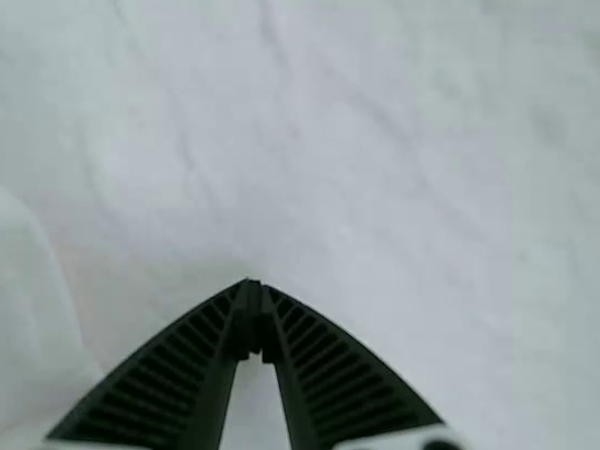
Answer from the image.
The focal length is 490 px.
Looking through the camera, pixel (396, 164) is about 12.8 cm away.
Seen from the camera, pixel (45, 390) lies at a depth of 13.5 cm.
In the real scene, pixel (245, 95) and pixel (504, 435) are separated by 11.3 cm, point to point.
Pixel (23, 412) sits 13.6 cm from the camera.
From the viewpoint of this photo, pixel (530, 31) is 12.3 cm away.
